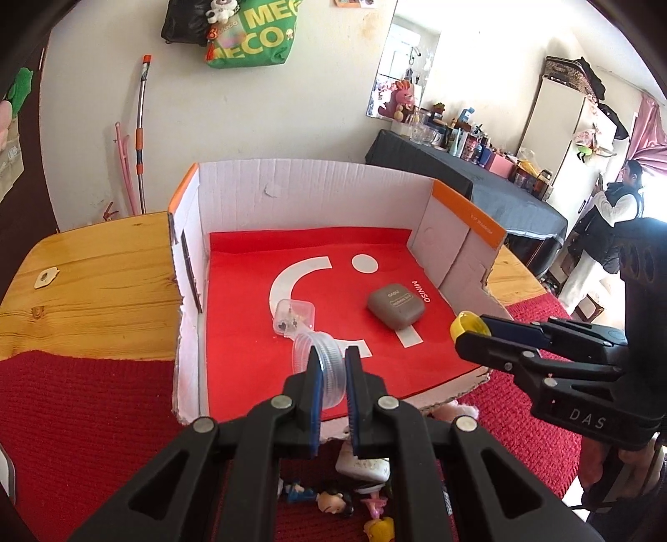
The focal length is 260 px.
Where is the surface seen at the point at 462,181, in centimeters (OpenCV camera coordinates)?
(43.5, -36.4, 73.0)

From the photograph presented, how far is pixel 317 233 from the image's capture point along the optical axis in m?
0.29

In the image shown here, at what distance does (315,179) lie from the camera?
248 millimetres

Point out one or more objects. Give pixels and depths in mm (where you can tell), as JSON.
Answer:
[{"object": "open cardboard box", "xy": [309, 184], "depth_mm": 249}, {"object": "white roll", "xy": [363, 467], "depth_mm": 120}, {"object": "clear plastic lid", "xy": [334, 370]}, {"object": "person", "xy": [600, 234]}, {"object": "yellow cap", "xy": [466, 324], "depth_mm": 156}]

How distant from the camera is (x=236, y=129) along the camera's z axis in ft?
2.96

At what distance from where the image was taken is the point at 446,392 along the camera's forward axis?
149mm

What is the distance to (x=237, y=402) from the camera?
0.16 metres

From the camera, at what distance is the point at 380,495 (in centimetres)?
12.1

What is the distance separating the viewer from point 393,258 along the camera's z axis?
0.32m

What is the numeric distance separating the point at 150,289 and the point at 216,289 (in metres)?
0.08

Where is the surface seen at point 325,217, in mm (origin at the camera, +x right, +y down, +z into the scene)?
(-9, -81, 285)

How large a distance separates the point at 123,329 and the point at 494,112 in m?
2.02

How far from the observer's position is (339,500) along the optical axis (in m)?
0.11

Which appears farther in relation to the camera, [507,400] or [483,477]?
[507,400]

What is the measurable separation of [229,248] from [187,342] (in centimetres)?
13.9

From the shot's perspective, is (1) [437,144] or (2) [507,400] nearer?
(2) [507,400]

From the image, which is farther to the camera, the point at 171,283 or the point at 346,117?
the point at 346,117

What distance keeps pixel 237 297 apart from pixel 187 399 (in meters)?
0.12
